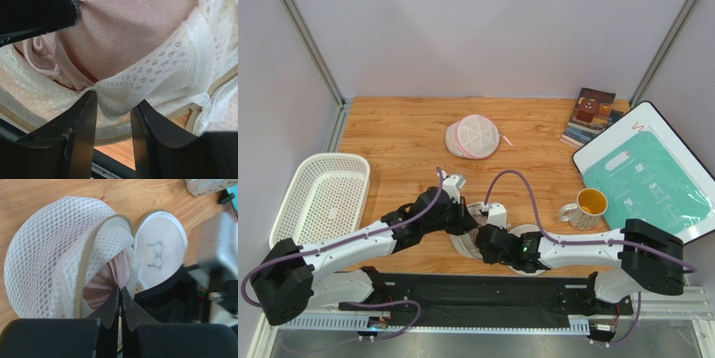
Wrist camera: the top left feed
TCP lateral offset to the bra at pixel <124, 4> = 0.5 centimeters to the right
